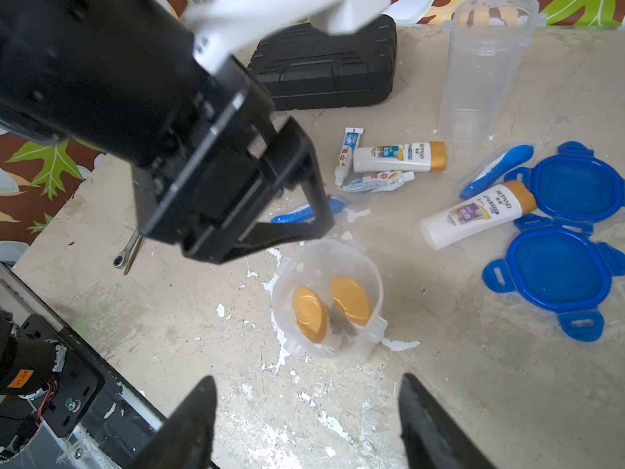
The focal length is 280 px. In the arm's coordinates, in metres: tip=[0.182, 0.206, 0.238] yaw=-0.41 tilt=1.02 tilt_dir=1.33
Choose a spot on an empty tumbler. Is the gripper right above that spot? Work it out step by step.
Empty tumbler: pixel (482, 65)
Going straight down, the gripper lands at: (365, 403)
Error right in the picture ≈ 0.157 m
Error up in the picture ≈ 0.275 m
Picture right, in the arm's axes = (cos(yaw), sin(yaw)) = (cos(-0.41), sin(-0.41)) = (0.917, -0.399)
Picture up, in the arm's axes = (-sin(yaw), cos(yaw)) = (0.399, 0.917)
Move = error right · picture right + error up · picture up = 0.157 · (0.917, -0.399) + 0.275 · (0.399, 0.917) = (0.254, 0.190) m
New position = tip + move = (0.182, 0.206) + (0.254, 0.190) = (0.436, 0.396) m
Length of the move = √(0.254² + 0.190²) = 0.317 m
Lined up (within 0.02 m)? 0.317 ≥ 0.02, so no
